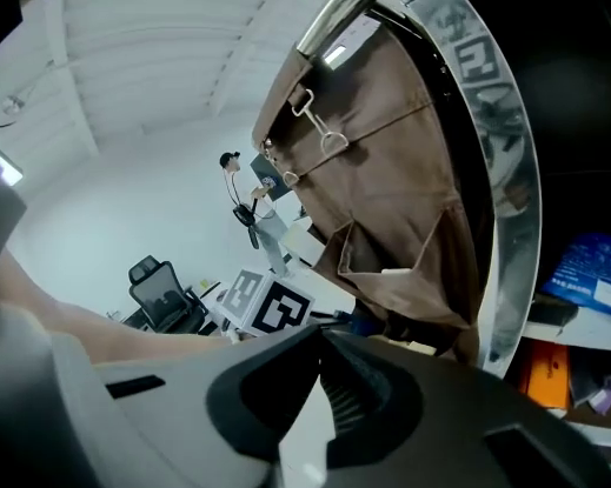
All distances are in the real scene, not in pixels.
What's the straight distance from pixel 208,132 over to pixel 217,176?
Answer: about 0.773 metres
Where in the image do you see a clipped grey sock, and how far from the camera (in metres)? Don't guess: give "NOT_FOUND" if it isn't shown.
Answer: NOT_FOUND
